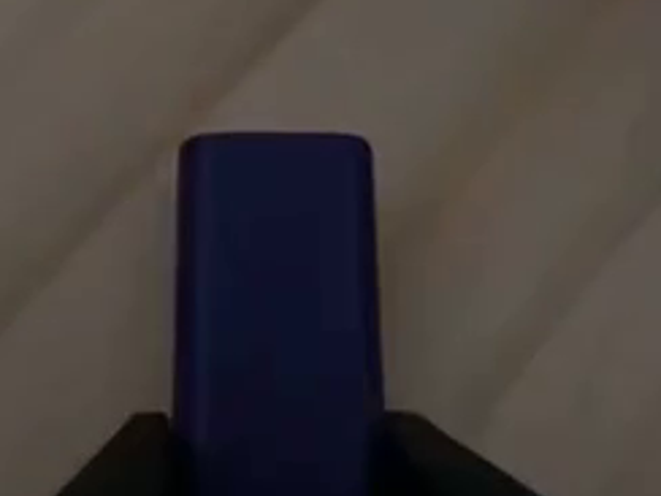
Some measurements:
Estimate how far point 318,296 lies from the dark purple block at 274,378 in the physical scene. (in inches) Approximately 0.4 in
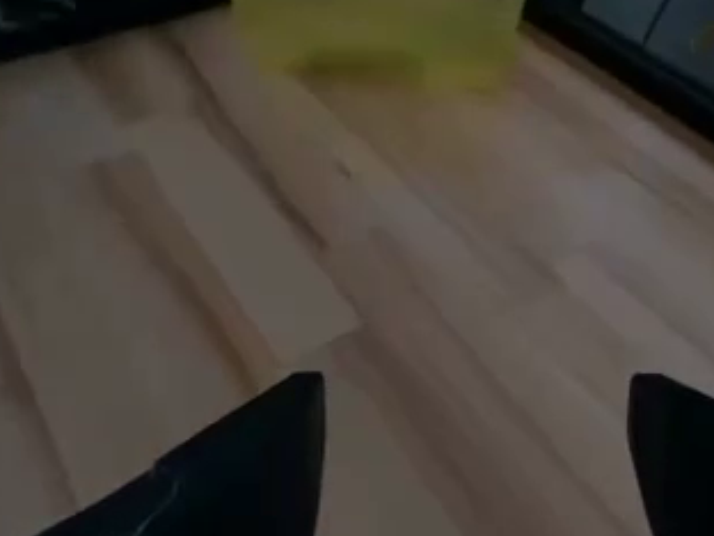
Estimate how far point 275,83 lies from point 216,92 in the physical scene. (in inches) Approximately 1.5 in
